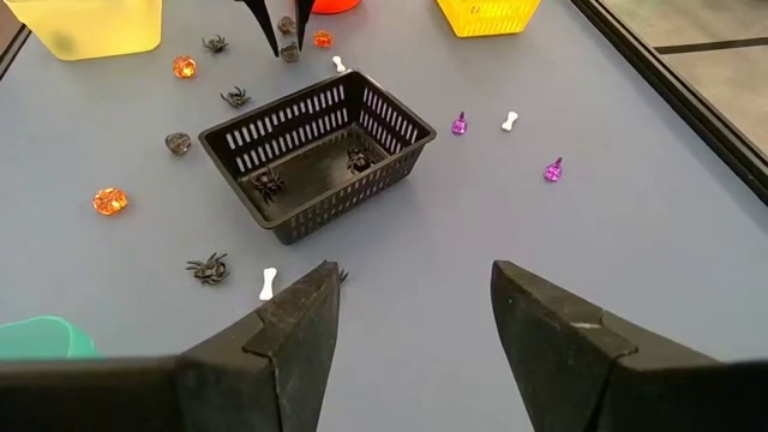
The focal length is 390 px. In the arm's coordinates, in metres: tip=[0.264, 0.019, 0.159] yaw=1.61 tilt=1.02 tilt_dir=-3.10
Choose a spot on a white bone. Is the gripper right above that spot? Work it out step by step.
White bone: pixel (270, 271)
Spot straight below the gripper: (398, 411)
Gap right in the picture ≈ -0.091 m
Gap up in the picture ≈ 0.092 m
Picture right, in the arm's axes = (cos(yaw), sin(yaw)) = (cos(1.61), sin(1.61)) = (-0.039, 0.999)
Picture up, in the arm's axes = (-sin(yaw), cos(yaw)) = (-0.999, -0.039)
Move = gap right × picture right + gap up × picture up = -0.091 × (-0.039, 0.999) + 0.092 × (-0.999, -0.039) = (-0.088, -0.094) m
Target = tip + move = (0.264, 0.019) + (-0.088, -0.094) = (0.176, -0.075) m
Length of the move = √((-0.088)² + (-0.094)²) = 0.129 m
Lined up (within 0.02 m)? 0.129 ≥ 0.02, so no
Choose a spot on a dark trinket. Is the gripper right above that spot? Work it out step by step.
Dark trinket: pixel (209, 271)
Spot straight below the gripper: (398, 411)
Gap right in the picture ≈ -0.137 m
Gap up in the picture ≈ 0.091 m
Picture right, in the arm's axes = (cos(yaw), sin(yaw)) = (cos(1.61), sin(1.61)) = (-0.039, 0.999)
Picture up, in the arm's axes = (-sin(yaw), cos(yaw)) = (-0.999, -0.039)
Move = gap right × picture right + gap up × picture up = -0.137 × (-0.039, 0.999) + 0.091 × (-0.999, -0.039) = (-0.086, -0.140) m
Target = tip + move = (0.264, 0.019) + (-0.086, -0.140) = (0.178, -0.121) m
Length of the move = √((-0.086)² + (-0.140)²) = 0.164 m
Lined up (within 0.02 m)? 0.164 ≥ 0.02, so no
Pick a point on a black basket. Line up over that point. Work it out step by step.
Black basket: pixel (340, 115)
Spot straight below the gripper: (398, 411)
Gap right in the picture ≈ -0.049 m
Gap up in the picture ≈ 0.249 m
Picture right, in the arm's axes = (cos(yaw), sin(yaw)) = (cos(1.61), sin(1.61)) = (-0.039, 0.999)
Picture up, in the arm's axes = (-sin(yaw), cos(yaw)) = (-0.999, -0.039)
Move = gap right × picture right + gap up × picture up = -0.049 × (-0.039, 0.999) + 0.249 × (-0.999, -0.039) = (-0.247, -0.059) m
Target = tip + move = (0.264, 0.019) + (-0.247, -0.059) = (0.017, -0.040) m
Length of the move = √((-0.247)² + (-0.059)²) = 0.254 m
Lined up before the move (within 0.02 m)? 0.254 ≥ 0.02, so no
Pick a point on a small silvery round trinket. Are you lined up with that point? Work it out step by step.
Small silvery round trinket: pixel (177, 139)
Spot straight below the gripper: (398, 411)
Gap right in the picture ≈ -0.197 m
Gap up in the picture ≈ 0.220 m
Picture right, in the arm's axes = (cos(yaw), sin(yaw)) = (cos(1.61), sin(1.61)) = (-0.039, 0.999)
Picture up, in the arm's axes = (-sin(yaw), cos(yaw)) = (-0.999, -0.039)
Move = gap right × picture right + gap up × picture up = -0.197 × (-0.039, 0.999) + 0.220 × (-0.999, -0.039) = (-0.212, -0.205) m
Target = tip + move = (0.264, 0.019) + (-0.212, -0.205) = (0.052, -0.186) m
Length of the move = √((-0.212)² + (-0.205)²) = 0.295 m
Lined up (within 0.02 m)? 0.295 ≥ 0.02, so no
